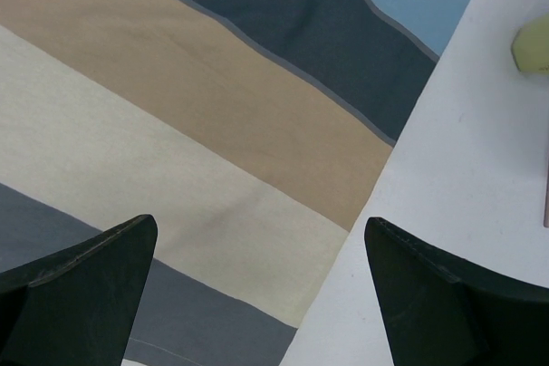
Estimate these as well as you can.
<question>The mug at pixel (542, 42): how far in front of the fingers, along the direction the hand points?</question>
<answer>29.3 centimeters.</answer>
<question>What's the horizontal offset of the mug at pixel (542, 42) from the tool tip in this view?</question>
<answer>30.7 centimeters right.</answer>
